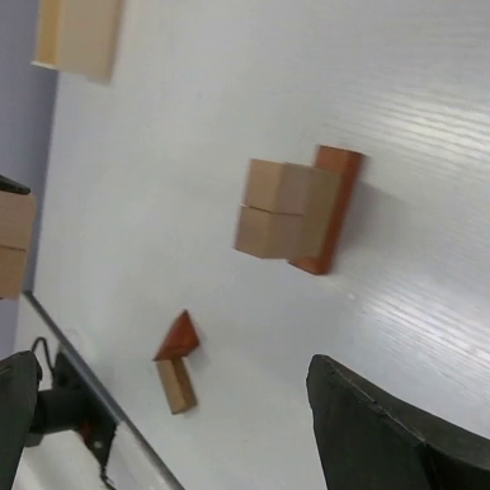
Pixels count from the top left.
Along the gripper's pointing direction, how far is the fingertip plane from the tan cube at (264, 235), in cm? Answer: About 15.3 centimetres.
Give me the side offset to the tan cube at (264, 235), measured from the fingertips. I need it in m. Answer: Right by 0.051 metres.
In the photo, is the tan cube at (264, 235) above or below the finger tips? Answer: Above.
